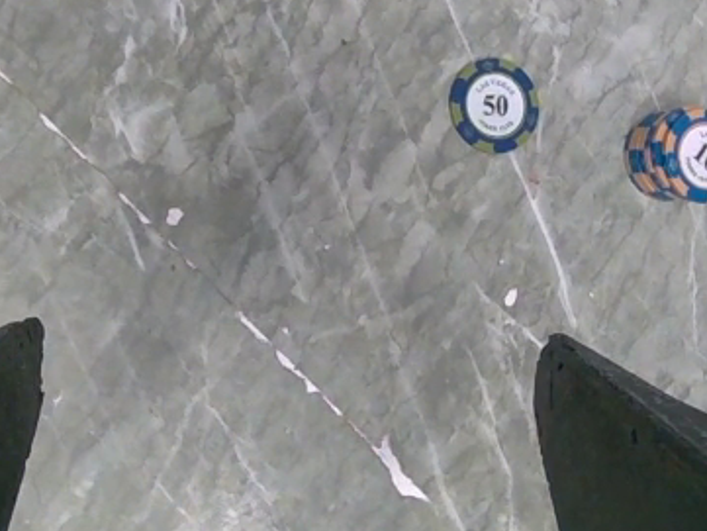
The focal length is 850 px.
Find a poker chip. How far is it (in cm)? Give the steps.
Location: (492, 104)
Opposite edges: (460, 72), (525, 137)
Size in the image = √((525 - 460)² + (137 - 72)²) = 92 px
Actual size ≈ 3.9 cm
Depth = focal length · actual size / size in the image = 850 · 3.9 / 92 = 36.0 cm
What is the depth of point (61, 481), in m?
0.308
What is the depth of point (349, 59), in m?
0.341
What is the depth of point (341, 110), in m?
0.339
